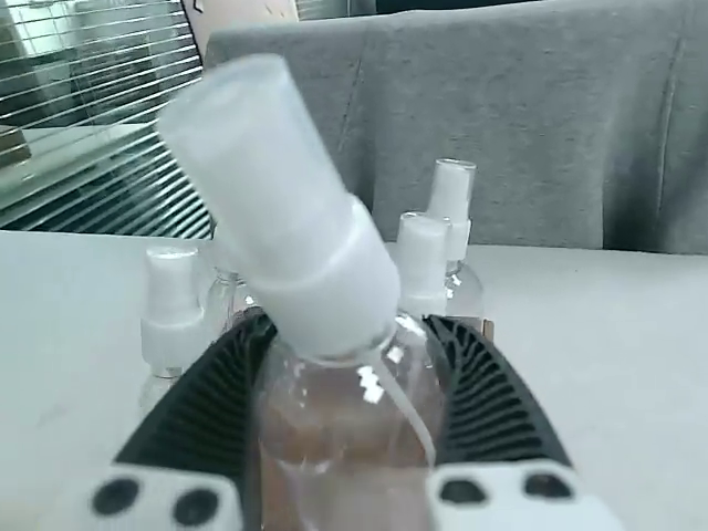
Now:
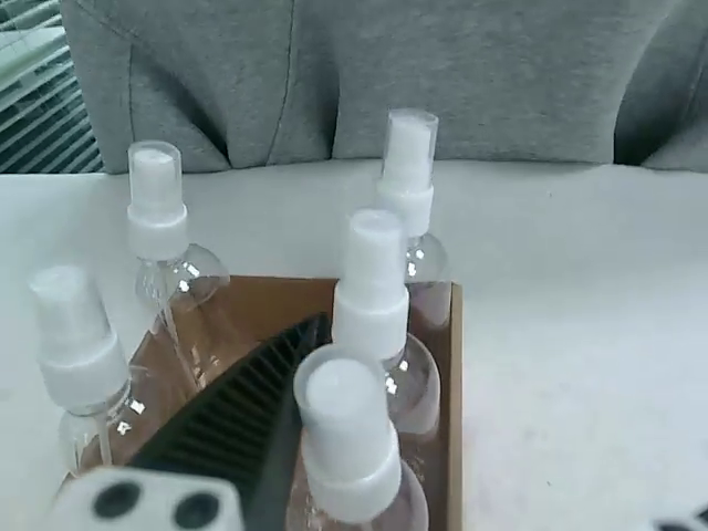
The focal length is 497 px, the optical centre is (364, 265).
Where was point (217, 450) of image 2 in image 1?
on the gripper
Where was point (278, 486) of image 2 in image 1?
on the gripper
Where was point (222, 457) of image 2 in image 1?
on the gripper
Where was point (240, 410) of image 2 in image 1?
on the gripper
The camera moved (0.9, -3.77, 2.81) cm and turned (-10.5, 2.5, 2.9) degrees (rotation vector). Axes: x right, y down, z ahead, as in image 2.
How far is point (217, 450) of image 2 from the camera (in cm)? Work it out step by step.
In image 1: it moves with the camera, so can't triangulate
Depth ≈ 9.1 cm
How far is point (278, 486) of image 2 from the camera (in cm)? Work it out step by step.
In image 1: it moves with the camera, so can't triangulate
Depth ≈ 9.4 cm
